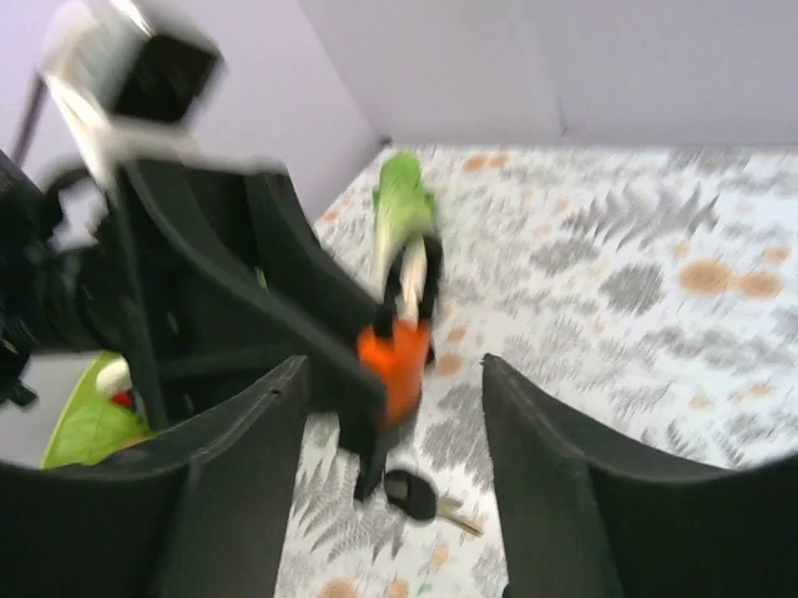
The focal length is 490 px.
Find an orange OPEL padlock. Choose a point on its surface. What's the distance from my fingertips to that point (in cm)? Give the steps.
Where the fingertips would meet: pixel (394, 367), depth ≈ 14.9 cm
Orange OPEL padlock: pixel (394, 345), depth ≈ 16.9 cm
Ahead = object depth − fingertip depth = 16.9 − 14.9 = 2.0 cm
Right of the fingertips ≈ 0.0 cm
Down from the fingertips ≈ -0.5 cm
Distance = √(ahead² + right² + down²) = √(2.0² + 0.0² + (-0.5)²) = 2.1 cm
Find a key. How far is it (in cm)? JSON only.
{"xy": [408, 491], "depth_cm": 20.7}
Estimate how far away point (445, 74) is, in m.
0.72
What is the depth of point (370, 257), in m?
0.70
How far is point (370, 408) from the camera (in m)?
0.16
